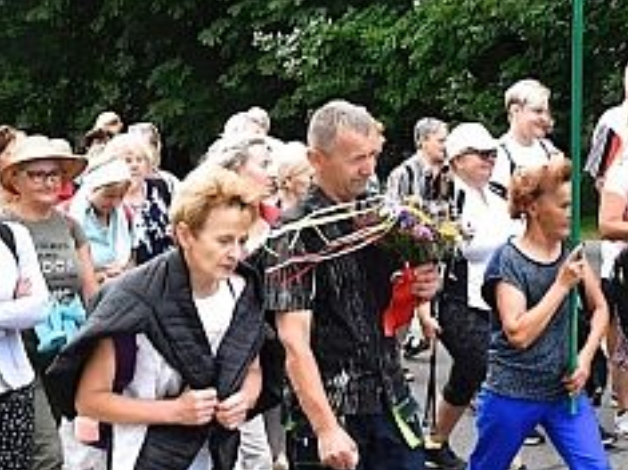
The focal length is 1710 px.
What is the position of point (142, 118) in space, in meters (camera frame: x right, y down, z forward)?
(-2.56, -1.76, 26.35)

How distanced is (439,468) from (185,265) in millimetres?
3721

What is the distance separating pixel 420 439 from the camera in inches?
208

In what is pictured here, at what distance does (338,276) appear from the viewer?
513 centimetres

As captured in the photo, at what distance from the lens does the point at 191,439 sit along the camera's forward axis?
4.51m

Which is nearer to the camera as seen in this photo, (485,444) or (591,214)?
(485,444)

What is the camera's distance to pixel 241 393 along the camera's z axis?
4598 mm

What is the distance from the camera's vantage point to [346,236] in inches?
198

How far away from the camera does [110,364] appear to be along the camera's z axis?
4.51 meters

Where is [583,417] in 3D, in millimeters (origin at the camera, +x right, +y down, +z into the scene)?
(931, 635, 5893)

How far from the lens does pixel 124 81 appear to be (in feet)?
87.9

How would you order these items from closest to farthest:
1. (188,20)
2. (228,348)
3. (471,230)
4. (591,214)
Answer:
(228,348)
(471,230)
(591,214)
(188,20)

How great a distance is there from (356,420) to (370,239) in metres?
0.57

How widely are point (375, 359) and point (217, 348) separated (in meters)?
0.77

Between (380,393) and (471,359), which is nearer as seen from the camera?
(380,393)

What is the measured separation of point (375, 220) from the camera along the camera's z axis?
5.06 m

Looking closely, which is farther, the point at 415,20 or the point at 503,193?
the point at 415,20

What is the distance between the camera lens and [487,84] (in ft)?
68.1

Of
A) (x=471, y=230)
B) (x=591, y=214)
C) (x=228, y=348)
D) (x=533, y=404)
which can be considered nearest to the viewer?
(x=228, y=348)

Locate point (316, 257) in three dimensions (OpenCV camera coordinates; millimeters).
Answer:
(9, 65, 4949)

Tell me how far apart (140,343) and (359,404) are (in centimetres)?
91

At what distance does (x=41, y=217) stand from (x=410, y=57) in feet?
46.8

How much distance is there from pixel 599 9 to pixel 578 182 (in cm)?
1329
